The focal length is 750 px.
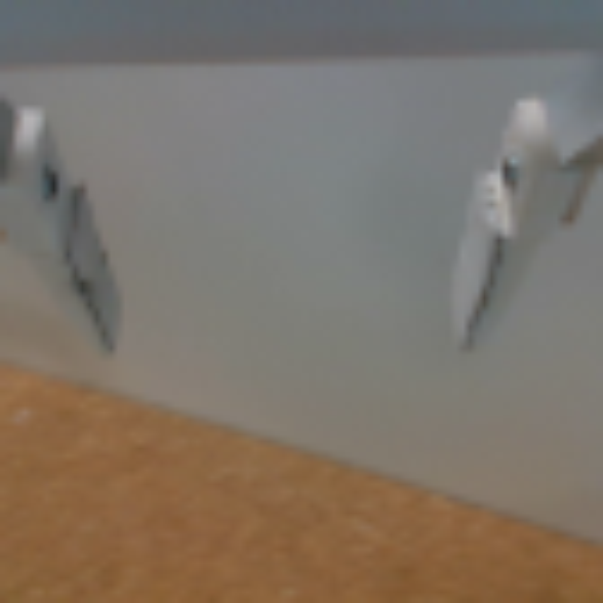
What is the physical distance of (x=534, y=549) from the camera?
37.4 cm

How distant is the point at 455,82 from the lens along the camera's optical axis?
0.995 ft

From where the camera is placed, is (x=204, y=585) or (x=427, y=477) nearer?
(x=204, y=585)

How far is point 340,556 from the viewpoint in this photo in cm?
37.0

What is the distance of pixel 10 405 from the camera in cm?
45.9

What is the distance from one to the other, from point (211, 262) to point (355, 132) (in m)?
0.115

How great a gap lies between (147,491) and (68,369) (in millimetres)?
118

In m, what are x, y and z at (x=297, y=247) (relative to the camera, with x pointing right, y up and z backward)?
(-0.006, 0.027, -0.376)

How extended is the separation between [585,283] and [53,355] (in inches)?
12.82

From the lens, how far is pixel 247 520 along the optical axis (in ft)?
1.274

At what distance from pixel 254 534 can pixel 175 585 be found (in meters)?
0.045

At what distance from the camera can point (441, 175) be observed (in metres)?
0.325

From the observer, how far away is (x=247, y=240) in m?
0.387

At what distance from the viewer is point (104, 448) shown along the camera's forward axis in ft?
1.407

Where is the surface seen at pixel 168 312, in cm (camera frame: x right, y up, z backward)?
(-8.1, -0.6, -43.5)

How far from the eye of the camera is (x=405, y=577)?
361 millimetres

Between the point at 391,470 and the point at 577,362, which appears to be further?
the point at 391,470

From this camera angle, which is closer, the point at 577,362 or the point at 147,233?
the point at 577,362

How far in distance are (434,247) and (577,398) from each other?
99mm

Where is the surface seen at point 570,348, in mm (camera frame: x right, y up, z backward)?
(119, -21, -345)

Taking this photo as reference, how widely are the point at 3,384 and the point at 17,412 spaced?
0.031 meters
